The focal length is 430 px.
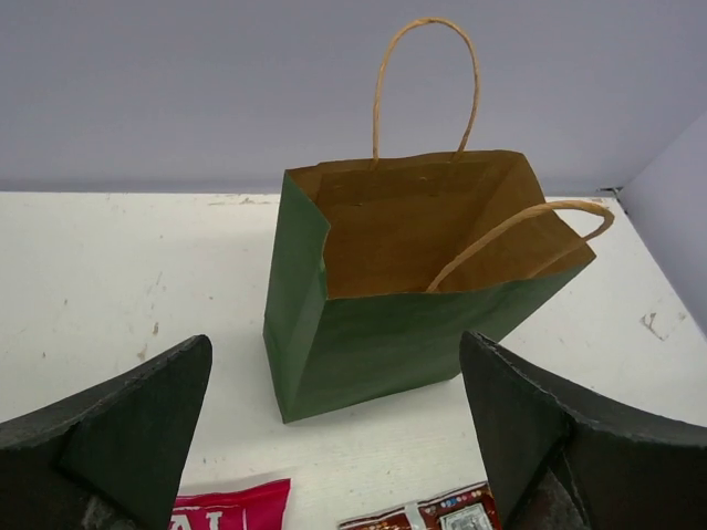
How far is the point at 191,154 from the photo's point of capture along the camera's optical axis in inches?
22.21

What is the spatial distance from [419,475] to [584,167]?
23.96 inches

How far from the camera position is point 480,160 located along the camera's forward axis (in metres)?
0.356

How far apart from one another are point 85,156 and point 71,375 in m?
0.267

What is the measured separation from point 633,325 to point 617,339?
4.6cm

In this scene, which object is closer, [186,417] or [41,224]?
[186,417]

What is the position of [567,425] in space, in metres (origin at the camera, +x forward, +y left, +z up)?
(0.077, -0.039, -0.029)

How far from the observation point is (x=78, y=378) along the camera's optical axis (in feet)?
1.431

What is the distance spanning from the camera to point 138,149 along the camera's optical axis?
0.540 meters

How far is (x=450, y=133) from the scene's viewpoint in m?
0.625

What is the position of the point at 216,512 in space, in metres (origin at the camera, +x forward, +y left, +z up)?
(0.362, 0.116, -0.210)

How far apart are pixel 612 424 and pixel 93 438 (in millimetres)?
95

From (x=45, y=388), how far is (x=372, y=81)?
487 millimetres

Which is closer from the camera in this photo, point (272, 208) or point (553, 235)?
point (553, 235)

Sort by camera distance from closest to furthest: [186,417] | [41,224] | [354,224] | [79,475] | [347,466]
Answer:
[79,475] < [186,417] < [354,224] < [347,466] < [41,224]

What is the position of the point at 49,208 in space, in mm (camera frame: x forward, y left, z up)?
(535, 377, 70)

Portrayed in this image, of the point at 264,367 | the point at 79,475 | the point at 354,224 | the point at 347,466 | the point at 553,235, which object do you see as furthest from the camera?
the point at 264,367

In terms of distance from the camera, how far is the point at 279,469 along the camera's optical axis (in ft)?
1.412

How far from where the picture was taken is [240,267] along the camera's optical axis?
0.547 meters

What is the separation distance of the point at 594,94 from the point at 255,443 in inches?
25.44

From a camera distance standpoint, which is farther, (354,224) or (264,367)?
(264,367)

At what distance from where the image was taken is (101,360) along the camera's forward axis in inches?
17.75

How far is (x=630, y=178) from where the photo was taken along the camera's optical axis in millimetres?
819
